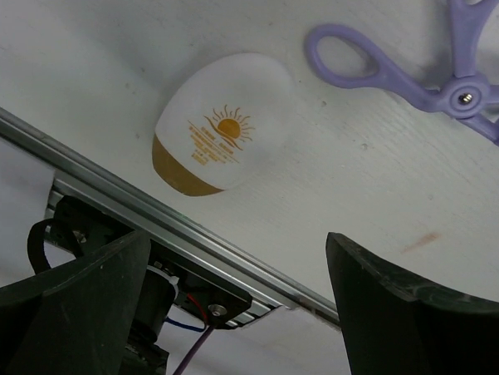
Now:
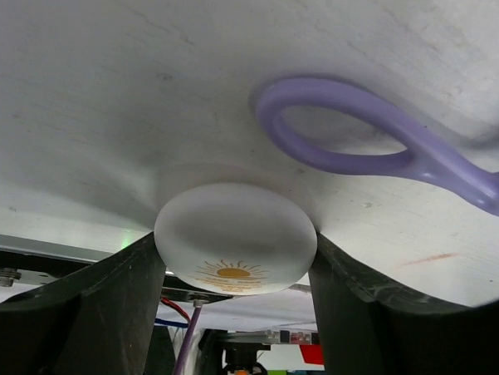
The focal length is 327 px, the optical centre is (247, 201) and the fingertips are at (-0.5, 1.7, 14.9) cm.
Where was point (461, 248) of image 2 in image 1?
[442, 221]
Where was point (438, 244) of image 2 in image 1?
[423, 212]
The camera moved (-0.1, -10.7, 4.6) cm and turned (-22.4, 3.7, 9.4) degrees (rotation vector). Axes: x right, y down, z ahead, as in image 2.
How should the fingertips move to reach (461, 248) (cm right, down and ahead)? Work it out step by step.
Match in image 1: (442, 221)
Lens distortion: small
With the camera's turn undone = (442, 221) rotated by (22.4, -3.7, -9.4) degrees = (417, 59)
Shift in y = 59 - 248 = -189 px
Pixels from centre = 59 - 201 = -142 px
Depth = (focal length * move down - pixels from centre * move ahead) / shift = (327 * (-10.7) - (-142) * 4.6) / (-189) = (-3498.9 - (-653.2)) / (-189) = -2845.7 / (-189) = 15.1 cm
Right of the camera = (x - centre x) * depth / focal length = (461 - 247) * 15.1 / 327 = 9.9 cm
Down from the camera = (y - centre y) * depth / focal length = (248 - 201) * 15.1 / 327 = 2.2 cm
From the fingertips = (right, down, depth) - fingertips = (9.9, 2.2, 15.1) - (-0.5, 1.7, 14.9) = (10.4, 0.5, 0.2) cm
Between the fingers? no
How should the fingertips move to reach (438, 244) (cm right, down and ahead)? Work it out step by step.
Match in image 1: (423, 212)
Lens distortion: small
With the camera's turn undone = (423, 212) rotated by (22.4, -3.7, -9.4) degrees = (398, 51)
Shift in y = 51 - 244 = -193 px
Pixels from centre = 51 - 201 = -150 px
Depth = (focal length * move down - pixels from centre * move ahead) / shift = (327 * (-10.7) - (-150) * 4.6) / (-193) = (-3498.9 - (-690)) / (-193) = -2808.9 / (-193) = 14.6 cm
Right of the camera = (x - centre x) * depth / focal length = (438 - 247) * 14.6 / 327 = 8.5 cm
Down from the camera = (y - centre y) * depth / focal length = (244 - 201) * 14.6 / 327 = 1.9 cm
From the fingertips = (right, down, depth) - fingertips = (8.5, 1.9, 14.6) - (-0.5, 1.7, 14.9) = (9.0, 0.2, -0.3) cm
Between the fingers? no
